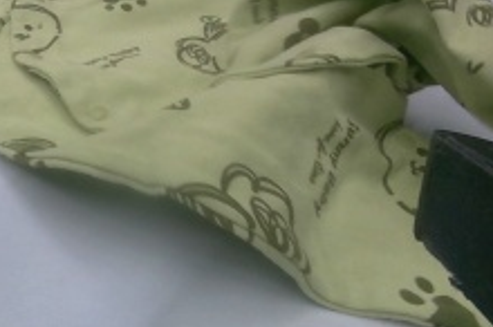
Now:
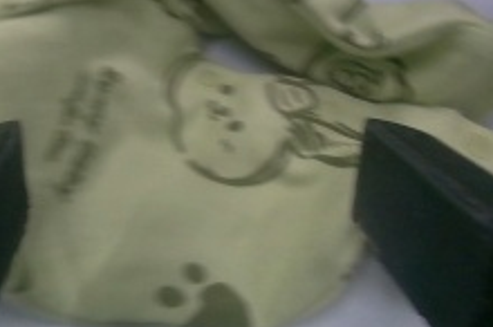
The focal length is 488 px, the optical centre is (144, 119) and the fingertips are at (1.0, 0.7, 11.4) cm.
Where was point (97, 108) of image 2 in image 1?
[338, 150]
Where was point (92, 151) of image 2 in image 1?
[333, 181]
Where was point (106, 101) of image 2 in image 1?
[345, 145]
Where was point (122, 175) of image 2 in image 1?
[356, 205]
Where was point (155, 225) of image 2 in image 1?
[383, 245]
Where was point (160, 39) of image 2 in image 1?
[380, 104]
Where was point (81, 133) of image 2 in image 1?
[329, 166]
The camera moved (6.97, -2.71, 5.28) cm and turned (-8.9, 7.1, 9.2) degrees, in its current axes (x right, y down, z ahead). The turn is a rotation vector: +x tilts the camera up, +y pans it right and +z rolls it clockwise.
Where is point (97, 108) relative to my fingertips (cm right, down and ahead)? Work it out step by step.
Same point in image 1: (338, 150)
Lens distortion: small
Corrected for the turn = (338, 150) rotated by (8.9, -7.1, -9.2) degrees = (268, 49)
Shift in x = 268 − 97 = 171 px
Pixels from centre = 268 − 144 = 124 px
Depth = (focal length × move right − pixels from centre × move ahead) / shift = (488 × 6.97 − 124 × 5.28) / 171 = (3401.36 − 654.72) / 171 = 2746.64 / 171 = 16.1 cm
Right of the camera = (x − centre x) × depth / focal length = (97 − 144) × 16.1 / 488 = -1.6 cm
Down from the camera = (y − centre y) × depth / focal length = (108 − 119) × 16.1 / 488 = -0.4 cm
From the fingertips = (right, down, depth) − fingertips = (-1.6, -0.4, 16.1) − (1.0, 0.7, 11.4) = (-2.6, -1.1, 4.7) cm
Would closing now pinch that exact spot? no
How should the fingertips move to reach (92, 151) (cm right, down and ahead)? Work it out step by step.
Same point in image 1: (333, 181)
Lens distortion: small
Corrected for the turn = (333, 181) rotated by (8.9, -7.1, -9.2) degrees = (267, 79)
Shift in x = 267 − 92 = 175 px
Pixels from centre = 267 − 144 = 123 px
Depth = (focal length × move right − pixels from centre × move ahead) / shift = (488 × 6.97 − 123 × 5.28) / 175 = (3401.36 − 649.44) / 175 = 2751.92 / 175 = 15.7 cm
Right of the camera = (x − centre x) × depth / focal length = (92 − 144) × 15.7 / 488 = -1.7 cm
Down from the camera = (y − centre y) × depth / focal length = (151 − 119) × 15.7 / 488 = 1.0 cm
From the fingertips = (right, down, depth) − fingertips = (-1.7, 1.0, 15.7) − (1.0, 0.7, 11.4) = (-2.7, 0.3, 4.3) cm
Would closing now pinch that exact spot? no
